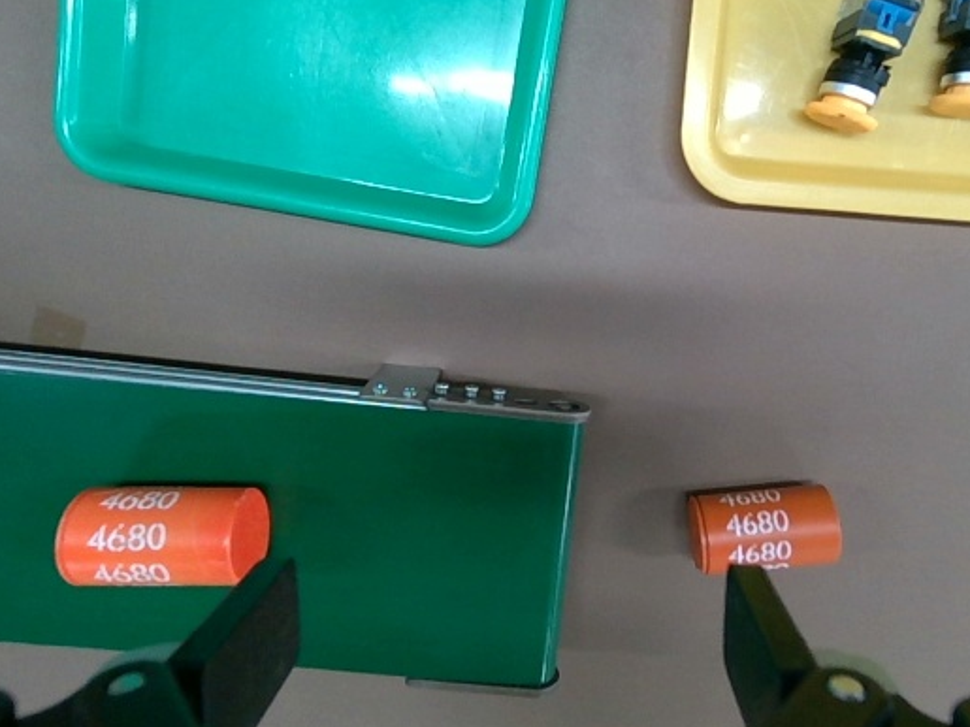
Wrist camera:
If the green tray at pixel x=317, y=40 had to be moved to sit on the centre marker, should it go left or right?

Right

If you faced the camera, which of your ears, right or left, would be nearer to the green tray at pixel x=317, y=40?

Right

